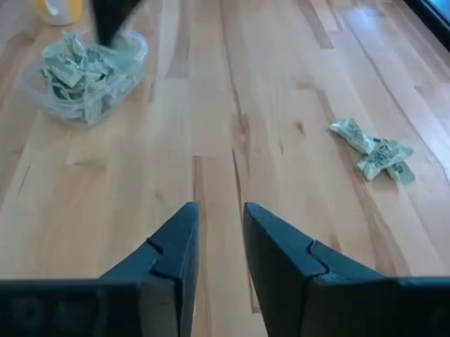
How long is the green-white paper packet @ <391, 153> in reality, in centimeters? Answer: 5cm
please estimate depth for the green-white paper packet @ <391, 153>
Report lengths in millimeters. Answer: 319mm
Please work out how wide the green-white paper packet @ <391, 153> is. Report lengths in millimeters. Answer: 26mm
